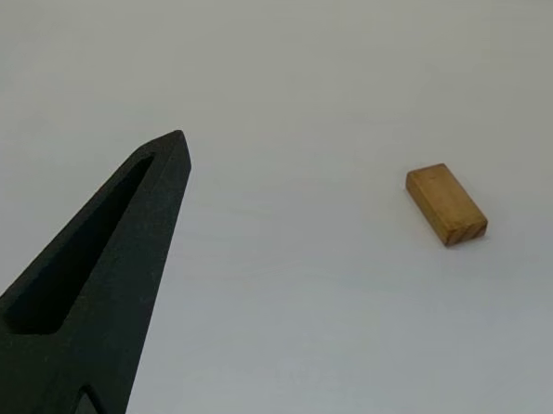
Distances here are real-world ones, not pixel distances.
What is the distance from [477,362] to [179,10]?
0.459 metres

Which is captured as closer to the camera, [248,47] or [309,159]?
[309,159]

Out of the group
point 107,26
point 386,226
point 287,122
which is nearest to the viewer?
point 386,226

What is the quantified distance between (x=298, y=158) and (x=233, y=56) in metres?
0.157

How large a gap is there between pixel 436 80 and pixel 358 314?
10.03 inches

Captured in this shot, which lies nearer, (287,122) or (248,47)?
(287,122)

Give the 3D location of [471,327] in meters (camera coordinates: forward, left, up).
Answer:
(0.309, -0.103, -0.064)

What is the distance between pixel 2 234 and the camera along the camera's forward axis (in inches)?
15.11

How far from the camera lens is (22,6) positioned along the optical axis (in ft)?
2.039

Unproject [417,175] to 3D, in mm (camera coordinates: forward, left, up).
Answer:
(380, -92, 20)

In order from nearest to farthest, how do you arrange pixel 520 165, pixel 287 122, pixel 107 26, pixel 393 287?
pixel 393 287 → pixel 520 165 → pixel 287 122 → pixel 107 26

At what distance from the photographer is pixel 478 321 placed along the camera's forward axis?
0.312 meters

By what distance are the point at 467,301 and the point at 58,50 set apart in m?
0.419

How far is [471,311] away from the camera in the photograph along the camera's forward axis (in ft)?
1.041

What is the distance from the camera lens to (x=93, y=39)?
567mm

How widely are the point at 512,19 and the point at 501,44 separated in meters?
0.059

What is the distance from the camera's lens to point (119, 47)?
554 mm

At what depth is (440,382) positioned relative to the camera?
28.8 centimetres

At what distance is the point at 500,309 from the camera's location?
0.316 metres

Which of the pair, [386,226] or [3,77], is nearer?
[386,226]

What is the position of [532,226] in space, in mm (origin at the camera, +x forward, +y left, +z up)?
(359, -160, -13)

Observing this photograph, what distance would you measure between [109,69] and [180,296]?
263 millimetres

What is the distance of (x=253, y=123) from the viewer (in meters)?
0.458
